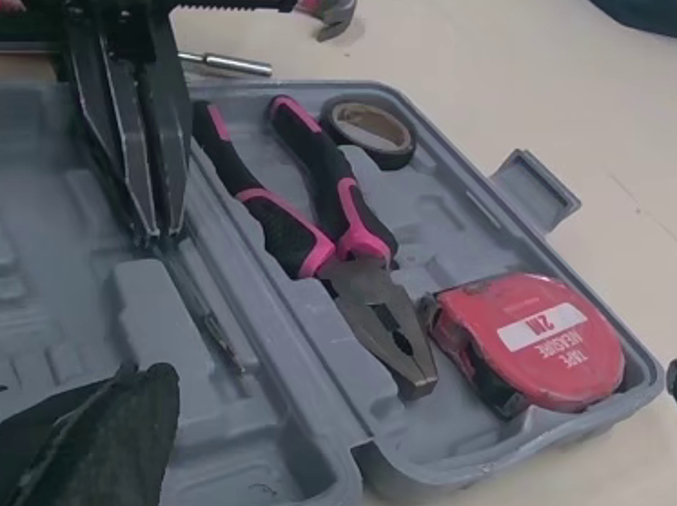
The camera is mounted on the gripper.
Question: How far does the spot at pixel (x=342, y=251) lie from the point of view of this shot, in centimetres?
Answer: It's about 25.9 cm away.

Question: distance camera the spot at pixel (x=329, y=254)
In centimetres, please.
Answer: That's 25.0 cm.

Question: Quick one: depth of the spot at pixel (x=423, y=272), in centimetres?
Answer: Approximately 26.7 cm.

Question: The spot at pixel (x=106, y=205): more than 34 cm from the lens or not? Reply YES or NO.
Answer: NO

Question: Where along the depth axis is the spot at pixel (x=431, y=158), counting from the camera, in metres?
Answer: The depth is 0.332 m.

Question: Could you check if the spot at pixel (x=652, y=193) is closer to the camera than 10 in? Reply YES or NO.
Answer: NO

